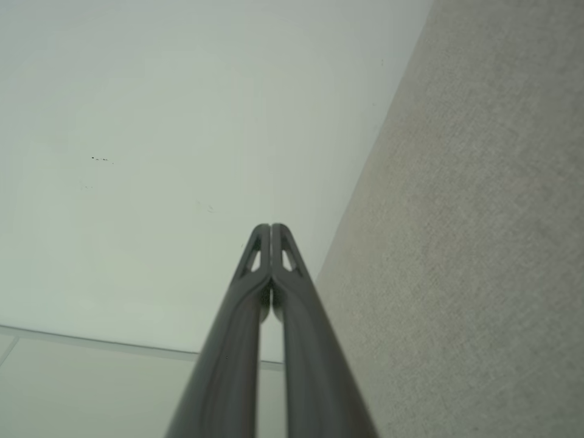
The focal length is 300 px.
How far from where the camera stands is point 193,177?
0.66 meters

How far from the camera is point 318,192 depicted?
67.5 cm

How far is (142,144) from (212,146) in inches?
6.00

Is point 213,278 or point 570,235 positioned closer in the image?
point 570,235

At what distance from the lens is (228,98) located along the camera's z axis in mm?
553

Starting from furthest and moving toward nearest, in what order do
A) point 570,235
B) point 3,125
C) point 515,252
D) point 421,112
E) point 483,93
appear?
point 3,125
point 421,112
point 483,93
point 515,252
point 570,235

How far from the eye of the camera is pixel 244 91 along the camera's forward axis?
54.5 centimetres

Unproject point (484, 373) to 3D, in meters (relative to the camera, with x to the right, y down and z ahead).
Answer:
(0.113, 0.091, 0.180)

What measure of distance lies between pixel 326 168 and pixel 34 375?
975 millimetres

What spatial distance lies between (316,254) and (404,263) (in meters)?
0.52

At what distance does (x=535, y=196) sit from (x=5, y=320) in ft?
4.75

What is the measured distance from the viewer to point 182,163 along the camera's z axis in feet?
2.08

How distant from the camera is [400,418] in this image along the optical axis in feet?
0.82

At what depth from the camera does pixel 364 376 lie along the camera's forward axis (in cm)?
31.7

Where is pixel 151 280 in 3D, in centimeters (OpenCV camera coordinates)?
(-42.0, 18.1, 85.4)

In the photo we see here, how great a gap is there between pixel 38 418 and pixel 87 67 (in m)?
0.84

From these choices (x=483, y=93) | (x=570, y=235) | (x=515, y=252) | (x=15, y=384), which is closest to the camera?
(x=570, y=235)

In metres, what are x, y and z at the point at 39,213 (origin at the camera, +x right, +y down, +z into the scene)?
(-0.657, -0.015, 0.707)

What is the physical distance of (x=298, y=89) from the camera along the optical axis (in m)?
0.55

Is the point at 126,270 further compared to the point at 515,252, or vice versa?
the point at 126,270

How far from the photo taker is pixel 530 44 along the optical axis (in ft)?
0.58

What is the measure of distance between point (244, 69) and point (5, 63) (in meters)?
0.47

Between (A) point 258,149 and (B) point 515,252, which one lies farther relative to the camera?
(A) point 258,149
